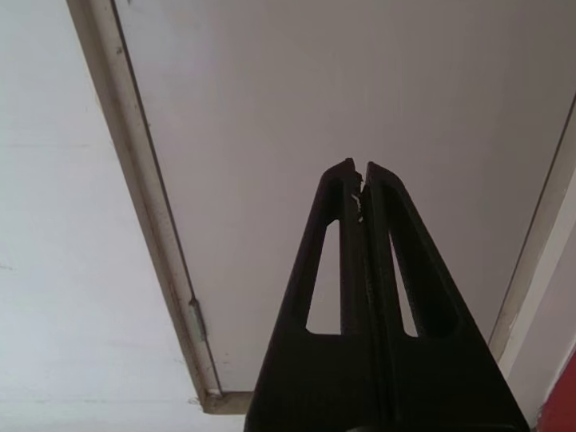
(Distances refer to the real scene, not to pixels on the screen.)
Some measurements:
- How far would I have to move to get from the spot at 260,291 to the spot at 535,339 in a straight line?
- 46 cm
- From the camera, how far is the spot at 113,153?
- 62 cm
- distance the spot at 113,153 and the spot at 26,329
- 41 cm
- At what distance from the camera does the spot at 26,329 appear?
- 86 cm
